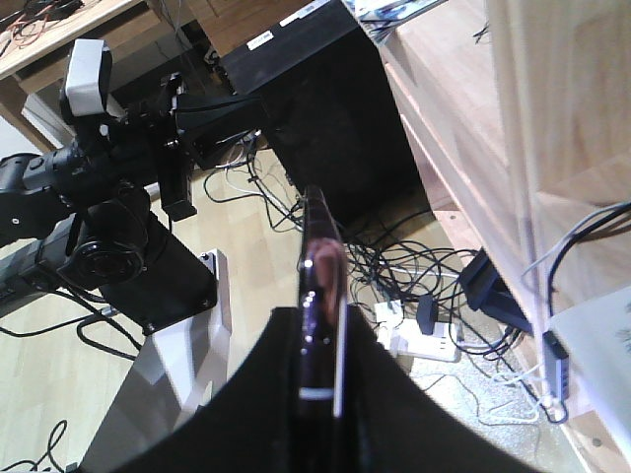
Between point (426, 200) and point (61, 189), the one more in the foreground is point (61, 189).
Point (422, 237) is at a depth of 143 centimeters.
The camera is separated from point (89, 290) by 46 centimeters.
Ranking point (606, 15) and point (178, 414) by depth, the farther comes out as point (178, 414).
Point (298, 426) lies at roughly 8 centimeters from the camera.
